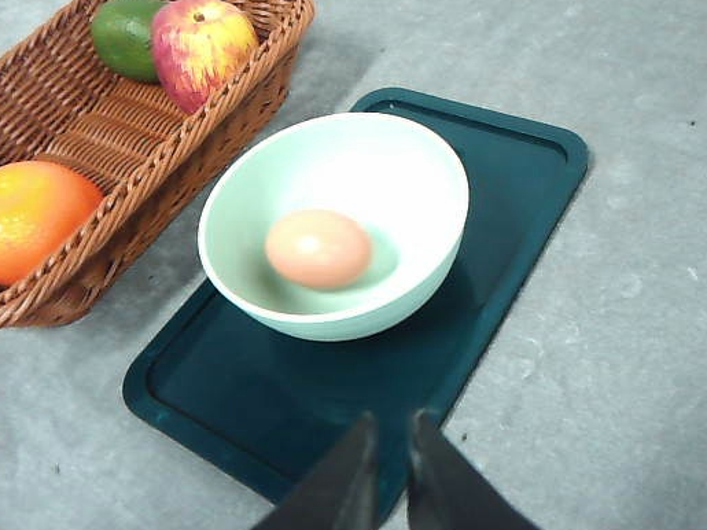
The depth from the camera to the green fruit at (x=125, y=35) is 44.5 cm.
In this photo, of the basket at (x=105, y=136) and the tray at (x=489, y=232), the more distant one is the basket.
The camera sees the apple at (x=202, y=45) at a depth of 39.3 cm.
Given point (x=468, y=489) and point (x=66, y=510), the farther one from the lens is point (x=66, y=510).
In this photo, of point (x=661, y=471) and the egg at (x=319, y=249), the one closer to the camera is point (x=661, y=471).
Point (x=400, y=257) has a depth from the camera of 33.6 cm.
